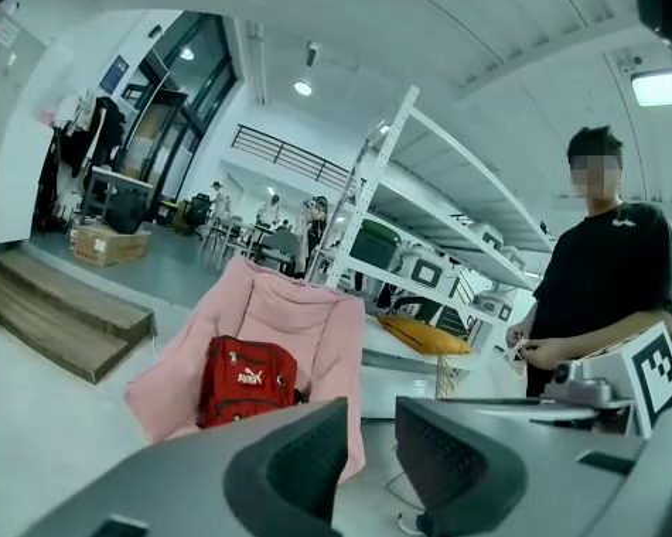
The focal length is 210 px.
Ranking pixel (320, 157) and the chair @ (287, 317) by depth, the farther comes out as pixel (320, 157).
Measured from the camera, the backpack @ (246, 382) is 55.4 cm away.
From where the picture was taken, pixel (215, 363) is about 54.3 cm away.
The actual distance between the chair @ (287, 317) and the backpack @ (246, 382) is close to 32.8 cm.
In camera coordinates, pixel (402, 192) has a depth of 93.4 cm.
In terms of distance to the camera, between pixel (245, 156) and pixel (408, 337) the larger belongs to pixel (245, 156).
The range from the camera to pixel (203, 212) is 410.3 cm.
